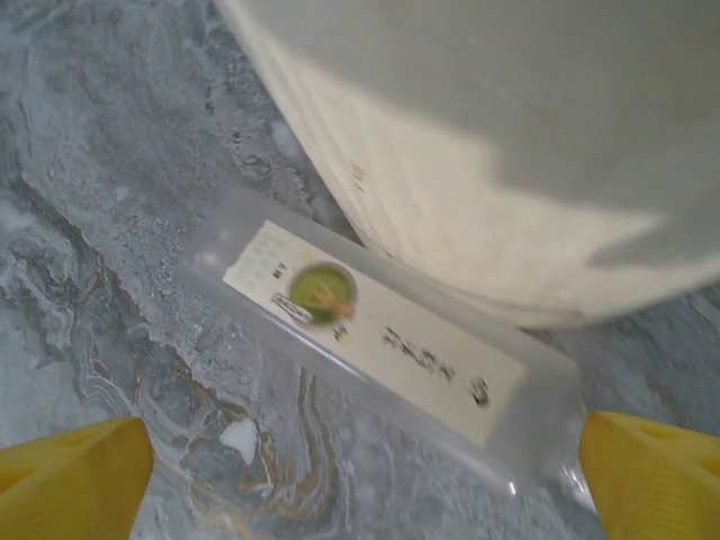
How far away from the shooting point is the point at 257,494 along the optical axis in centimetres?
21.1

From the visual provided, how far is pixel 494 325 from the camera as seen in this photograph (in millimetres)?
165

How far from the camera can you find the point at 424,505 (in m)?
0.198

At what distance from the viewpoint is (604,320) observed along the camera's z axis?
21.0 cm

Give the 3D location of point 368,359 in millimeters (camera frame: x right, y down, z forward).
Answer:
(3, 34, 167)

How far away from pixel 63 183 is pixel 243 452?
8.78 inches

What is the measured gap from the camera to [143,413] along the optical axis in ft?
0.767

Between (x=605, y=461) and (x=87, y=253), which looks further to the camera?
(x=87, y=253)

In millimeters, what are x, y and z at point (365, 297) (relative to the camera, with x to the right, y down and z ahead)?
(1, 11, 174)

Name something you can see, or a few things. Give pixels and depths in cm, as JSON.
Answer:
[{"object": "white card", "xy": [370, 336], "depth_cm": 16.9}]

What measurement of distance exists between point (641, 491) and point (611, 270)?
0.059m

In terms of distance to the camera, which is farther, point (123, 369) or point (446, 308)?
point (123, 369)

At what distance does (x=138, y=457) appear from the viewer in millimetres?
90

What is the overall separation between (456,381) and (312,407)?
0.296ft

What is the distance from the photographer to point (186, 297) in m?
0.253

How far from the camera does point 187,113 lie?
0.300m

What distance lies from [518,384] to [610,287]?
0.151 feet

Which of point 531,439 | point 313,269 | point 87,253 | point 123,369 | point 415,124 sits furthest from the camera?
point 87,253
